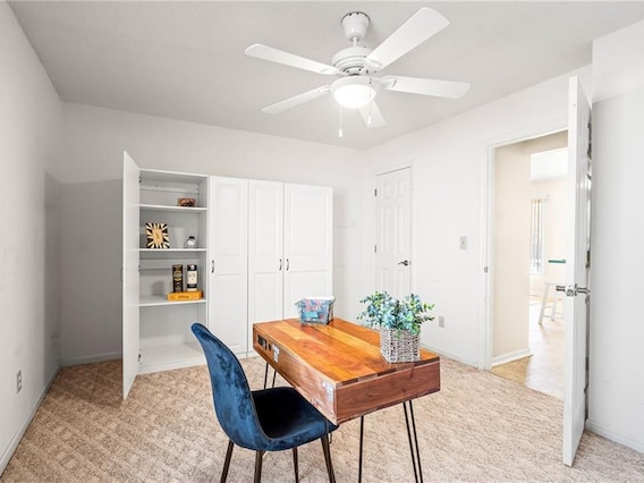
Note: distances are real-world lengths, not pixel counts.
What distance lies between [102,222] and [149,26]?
2046 millimetres

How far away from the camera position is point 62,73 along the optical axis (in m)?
2.64

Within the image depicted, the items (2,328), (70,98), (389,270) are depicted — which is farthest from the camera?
(389,270)

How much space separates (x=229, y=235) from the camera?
3.56 m

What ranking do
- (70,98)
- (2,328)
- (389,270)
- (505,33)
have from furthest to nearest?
(389,270)
(70,98)
(505,33)
(2,328)

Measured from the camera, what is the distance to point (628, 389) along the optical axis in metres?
2.16

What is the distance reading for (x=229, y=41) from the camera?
2.23m

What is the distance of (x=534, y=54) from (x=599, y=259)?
1.43 m

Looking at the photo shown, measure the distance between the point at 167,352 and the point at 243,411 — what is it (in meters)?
2.55

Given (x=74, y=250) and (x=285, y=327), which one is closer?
(x=285, y=327)

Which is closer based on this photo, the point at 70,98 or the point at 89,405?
the point at 89,405

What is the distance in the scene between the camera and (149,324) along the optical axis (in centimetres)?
363

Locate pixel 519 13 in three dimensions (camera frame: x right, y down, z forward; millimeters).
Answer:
(1099, -1272, 1984)

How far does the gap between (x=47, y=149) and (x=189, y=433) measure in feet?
7.94

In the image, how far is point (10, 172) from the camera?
1935 mm

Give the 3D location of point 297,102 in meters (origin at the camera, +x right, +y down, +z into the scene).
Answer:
(-0.15, -0.84, 2.12)

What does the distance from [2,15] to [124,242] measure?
1.43 meters

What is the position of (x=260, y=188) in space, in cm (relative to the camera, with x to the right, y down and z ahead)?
(-67, -57, 373)

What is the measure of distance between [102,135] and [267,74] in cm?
190

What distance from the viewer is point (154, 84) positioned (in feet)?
9.37

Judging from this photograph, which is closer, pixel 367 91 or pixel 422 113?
pixel 367 91

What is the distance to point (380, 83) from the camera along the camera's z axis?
2.00 meters

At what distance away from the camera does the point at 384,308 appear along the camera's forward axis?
4.83 feet
